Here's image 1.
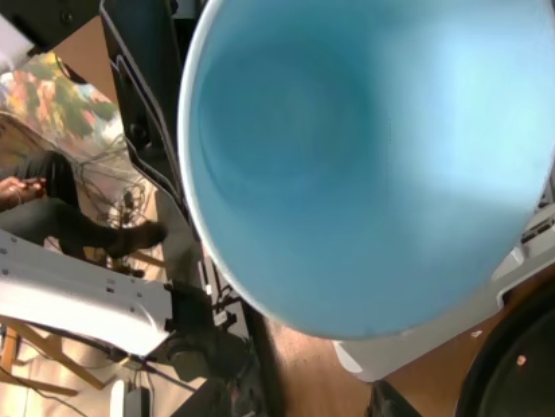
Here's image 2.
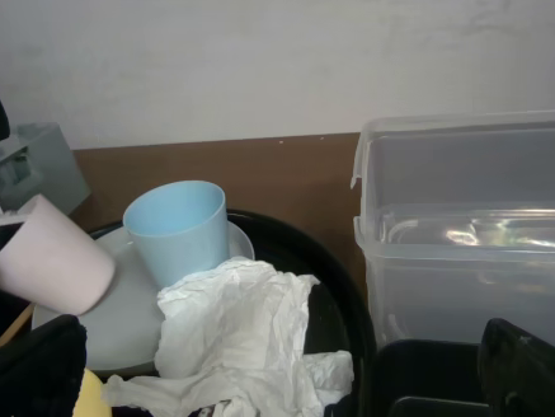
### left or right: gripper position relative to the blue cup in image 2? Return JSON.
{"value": "right"}

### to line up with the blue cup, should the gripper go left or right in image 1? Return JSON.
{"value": "right"}

